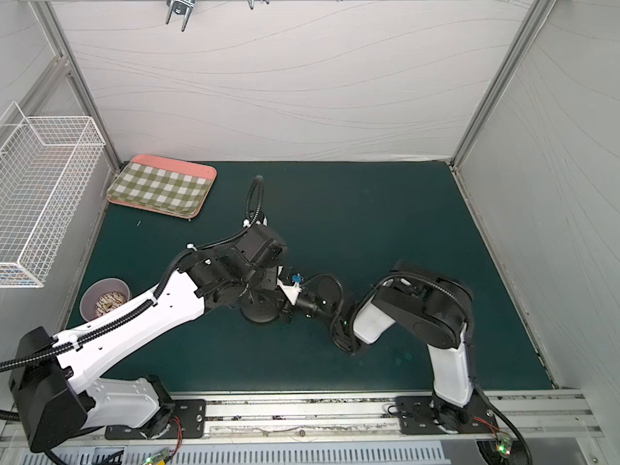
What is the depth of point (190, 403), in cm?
77.0
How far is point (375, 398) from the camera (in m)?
0.792
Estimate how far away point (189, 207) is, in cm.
109.9
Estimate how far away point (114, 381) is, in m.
0.565
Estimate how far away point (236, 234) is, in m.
0.589
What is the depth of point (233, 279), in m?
0.529
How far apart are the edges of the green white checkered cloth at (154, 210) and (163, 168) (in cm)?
15.7
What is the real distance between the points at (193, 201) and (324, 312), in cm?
56.4
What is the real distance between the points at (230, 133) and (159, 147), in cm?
25.1
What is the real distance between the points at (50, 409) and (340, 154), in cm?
105.6
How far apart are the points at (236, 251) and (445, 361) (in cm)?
38.4
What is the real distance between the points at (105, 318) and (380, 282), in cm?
41.7
